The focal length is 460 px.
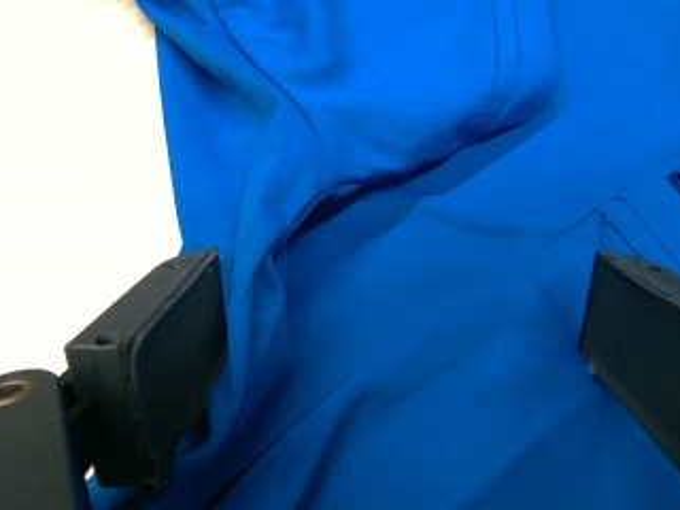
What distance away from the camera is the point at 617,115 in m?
0.149

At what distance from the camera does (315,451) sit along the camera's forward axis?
0.319 ft

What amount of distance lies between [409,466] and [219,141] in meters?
0.098

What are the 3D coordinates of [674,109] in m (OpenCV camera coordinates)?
(0.115, -0.050, 0.151)

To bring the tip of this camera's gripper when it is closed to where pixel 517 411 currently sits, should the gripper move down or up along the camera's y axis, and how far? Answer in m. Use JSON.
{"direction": "down", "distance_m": 0.027}

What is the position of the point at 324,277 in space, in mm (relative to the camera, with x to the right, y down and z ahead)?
(-4, 6, 123)

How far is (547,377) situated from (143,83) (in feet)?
0.465

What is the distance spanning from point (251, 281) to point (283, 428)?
0.032 metres

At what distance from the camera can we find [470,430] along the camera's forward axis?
3.90 inches

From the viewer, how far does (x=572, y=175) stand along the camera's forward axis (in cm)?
13.7

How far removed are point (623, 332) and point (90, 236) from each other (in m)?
0.124

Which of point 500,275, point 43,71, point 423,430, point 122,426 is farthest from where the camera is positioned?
point 43,71

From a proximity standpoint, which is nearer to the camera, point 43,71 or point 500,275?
point 500,275

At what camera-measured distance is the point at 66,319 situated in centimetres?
11.0

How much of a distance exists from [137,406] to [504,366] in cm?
7.9

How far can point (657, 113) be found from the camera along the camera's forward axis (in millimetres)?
150

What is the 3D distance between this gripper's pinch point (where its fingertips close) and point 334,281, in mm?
19

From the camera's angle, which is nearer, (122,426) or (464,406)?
(122,426)

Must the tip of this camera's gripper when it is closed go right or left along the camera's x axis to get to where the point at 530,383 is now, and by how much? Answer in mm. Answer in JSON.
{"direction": "right", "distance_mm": 28}

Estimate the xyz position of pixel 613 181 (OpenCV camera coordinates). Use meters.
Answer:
(0.083, -0.022, 0.136)

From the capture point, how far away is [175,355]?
0.248 ft

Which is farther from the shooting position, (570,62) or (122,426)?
(570,62)

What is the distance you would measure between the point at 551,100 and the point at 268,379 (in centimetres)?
13.0

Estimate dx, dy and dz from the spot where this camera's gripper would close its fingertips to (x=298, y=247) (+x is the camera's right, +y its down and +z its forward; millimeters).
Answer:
(-27, -10, 14)

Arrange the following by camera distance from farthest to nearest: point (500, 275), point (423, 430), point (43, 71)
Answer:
point (43, 71)
point (500, 275)
point (423, 430)

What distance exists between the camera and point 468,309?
11.5 centimetres

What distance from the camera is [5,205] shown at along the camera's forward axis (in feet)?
0.419
